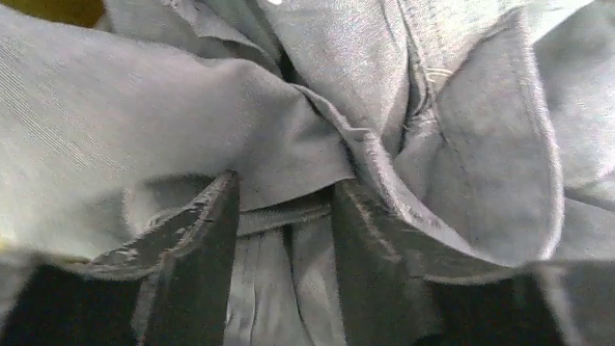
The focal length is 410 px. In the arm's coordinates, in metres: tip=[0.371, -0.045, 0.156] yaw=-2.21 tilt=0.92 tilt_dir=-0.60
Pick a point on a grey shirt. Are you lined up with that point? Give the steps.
Grey shirt: at (368, 89)
Spot straight below the gripper: (283, 177)
Gap right in the picture ≈ 0.030 m
Gap up in the picture ≈ 0.031 m
Picture right, in the arm's axes = (cos(yaw), sin(yaw)) = (cos(-2.21), sin(-2.21)) = (-0.597, -0.803)
Picture up, in the arm's axes = (-sin(yaw), cos(yaw)) = (0.803, -0.597)
Move = gap right × picture right + gap up × picture up = 0.030 × (-0.597, -0.803) + 0.031 × (0.803, -0.597) = (0.007, -0.043) m
Goal = tip + move = (0.371, -0.045) + (0.007, -0.043) = (0.378, -0.088) m
Distance to move = √(0.007² + (-0.043)²) = 0.044 m
Lined up (within 0.02 m)? 0.044 ≥ 0.02, so no
